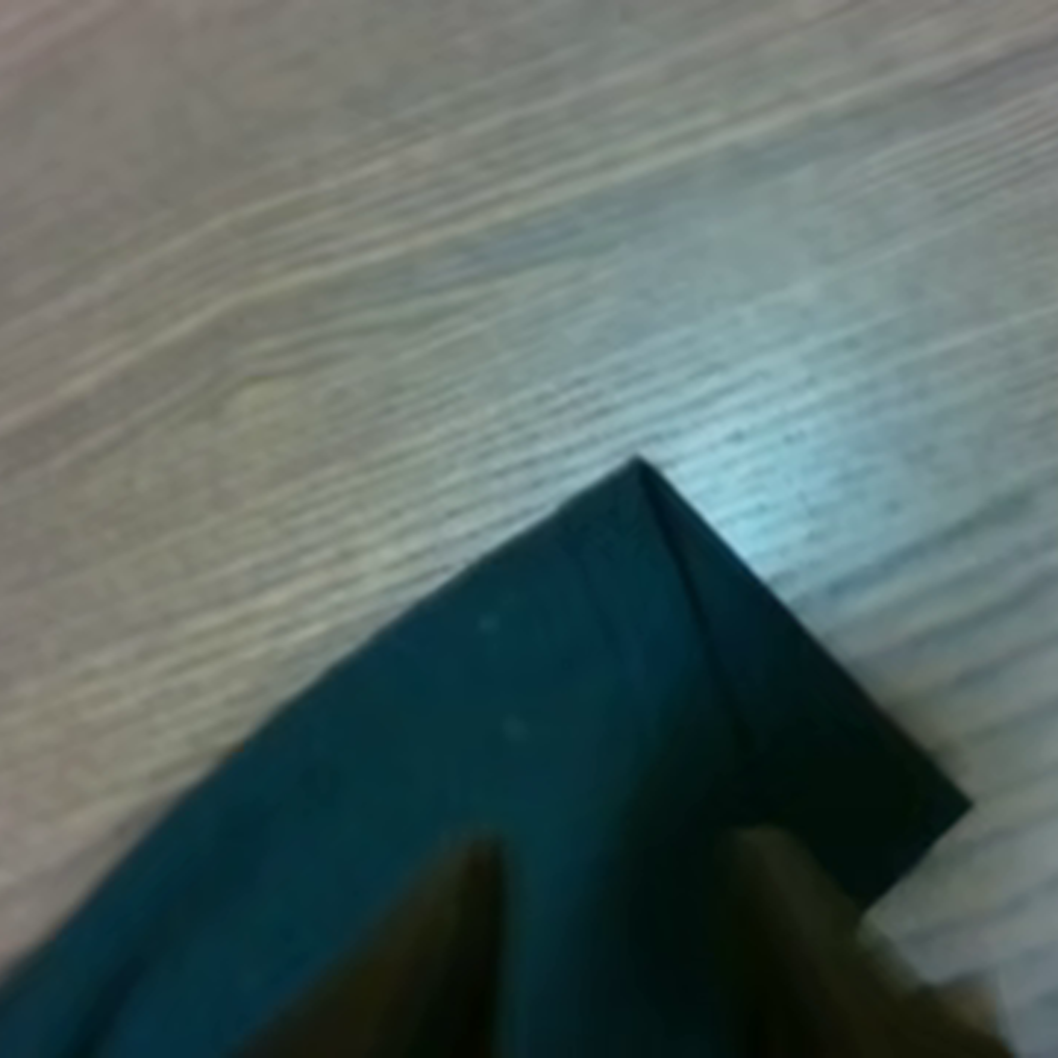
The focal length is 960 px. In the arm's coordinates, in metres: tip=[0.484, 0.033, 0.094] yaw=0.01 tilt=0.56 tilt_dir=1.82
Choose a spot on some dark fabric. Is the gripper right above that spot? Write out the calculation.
Dark fabric: at (598, 709)
Spot straight below the gripper: (688, 755)
Offset right in the picture: about -0.019 m
Offset up in the picture: about 0.009 m
Picture right, in the arm's axes = (cos(yaw), sin(yaw)) = (cos(0.01), sin(0.01)) = (1.000, 0.010)
Picture up, in the arm's axes = (-sin(yaw), cos(yaw)) = (-0.010, 1.000)
Move = offset right * picture right + offset up * picture up = -0.019 * (1.000, 0.010) + 0.009 * (-0.010, 1.000) = (-0.019, 0.009) m
Target = tip + move = (0.484, 0.033) + (-0.019, 0.009) = (0.465, 0.042) m
Distance to move = sqrt((-0.019)^2 + 0.009^2) = 0.021 m
Lined up (within 0.02 m)? 0.021 >= 0.02, so no
